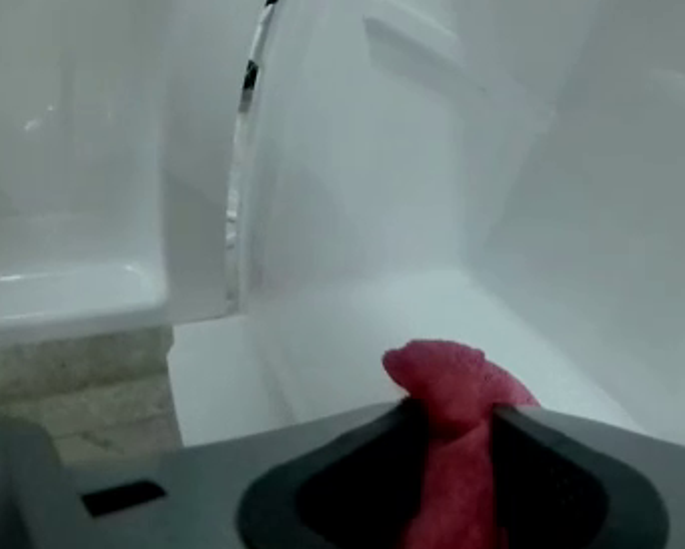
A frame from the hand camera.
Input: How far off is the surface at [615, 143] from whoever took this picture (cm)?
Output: Around 11.3 centimeters.
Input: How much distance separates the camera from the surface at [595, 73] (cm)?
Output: I'd say 11.4 centimeters.
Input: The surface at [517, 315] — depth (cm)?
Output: About 18.7 centimeters from the camera.
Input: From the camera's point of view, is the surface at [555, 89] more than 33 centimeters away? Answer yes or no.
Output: No.
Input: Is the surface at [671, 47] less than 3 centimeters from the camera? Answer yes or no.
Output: No.
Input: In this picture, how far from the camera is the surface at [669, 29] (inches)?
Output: It's roughly 2.7 inches from the lens.
